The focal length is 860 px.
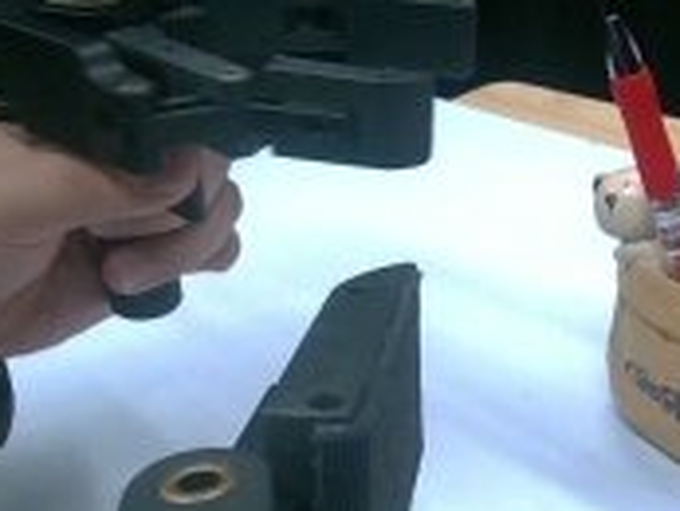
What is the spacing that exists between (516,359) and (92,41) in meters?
0.21

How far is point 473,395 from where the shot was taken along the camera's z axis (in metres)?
0.35

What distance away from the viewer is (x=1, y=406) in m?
0.32

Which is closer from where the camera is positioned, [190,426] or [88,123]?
[88,123]

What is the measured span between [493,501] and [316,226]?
0.25m

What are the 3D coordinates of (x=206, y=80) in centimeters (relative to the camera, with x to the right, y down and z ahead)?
(-3.0, -4.1, 21.3)

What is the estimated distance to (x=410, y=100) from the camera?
20.7 centimetres

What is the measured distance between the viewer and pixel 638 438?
30.1cm

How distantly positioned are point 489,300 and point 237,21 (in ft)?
0.63

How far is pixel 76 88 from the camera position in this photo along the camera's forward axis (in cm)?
22.8

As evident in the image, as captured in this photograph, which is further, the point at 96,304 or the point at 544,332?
the point at 544,332

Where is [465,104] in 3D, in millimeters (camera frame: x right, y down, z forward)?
(103, -122, 688)

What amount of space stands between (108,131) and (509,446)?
7.10 inches

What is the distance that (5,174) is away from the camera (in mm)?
255

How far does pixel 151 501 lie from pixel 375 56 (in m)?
0.23

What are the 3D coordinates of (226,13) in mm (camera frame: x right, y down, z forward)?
(-33, -73, 271)

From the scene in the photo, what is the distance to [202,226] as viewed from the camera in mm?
299

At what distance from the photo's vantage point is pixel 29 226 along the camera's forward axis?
0.867 ft

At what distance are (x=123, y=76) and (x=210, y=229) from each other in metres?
0.09

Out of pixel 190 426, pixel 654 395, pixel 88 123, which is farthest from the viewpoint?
pixel 190 426

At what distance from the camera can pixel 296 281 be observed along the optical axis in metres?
0.46

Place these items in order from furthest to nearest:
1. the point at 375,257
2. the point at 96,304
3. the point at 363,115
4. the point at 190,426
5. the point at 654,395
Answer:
the point at 375,257, the point at 190,426, the point at 96,304, the point at 654,395, the point at 363,115

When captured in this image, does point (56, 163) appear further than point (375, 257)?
No
